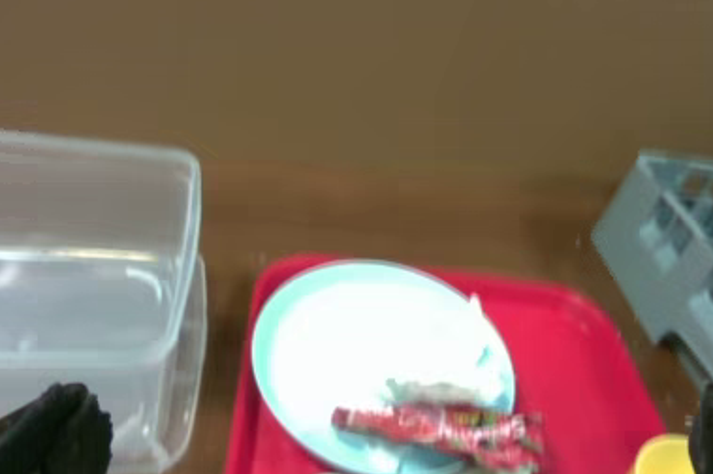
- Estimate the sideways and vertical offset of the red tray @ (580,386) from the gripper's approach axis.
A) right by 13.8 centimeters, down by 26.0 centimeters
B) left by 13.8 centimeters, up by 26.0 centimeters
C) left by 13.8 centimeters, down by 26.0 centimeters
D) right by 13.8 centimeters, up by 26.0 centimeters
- A
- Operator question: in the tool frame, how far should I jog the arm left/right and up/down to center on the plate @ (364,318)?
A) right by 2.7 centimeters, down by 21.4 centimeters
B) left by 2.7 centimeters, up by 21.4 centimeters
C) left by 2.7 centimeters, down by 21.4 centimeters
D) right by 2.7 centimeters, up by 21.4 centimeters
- C
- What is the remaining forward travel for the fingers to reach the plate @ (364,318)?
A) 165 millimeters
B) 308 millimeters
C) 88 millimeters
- B
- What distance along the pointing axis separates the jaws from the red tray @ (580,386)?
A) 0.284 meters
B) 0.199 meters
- A
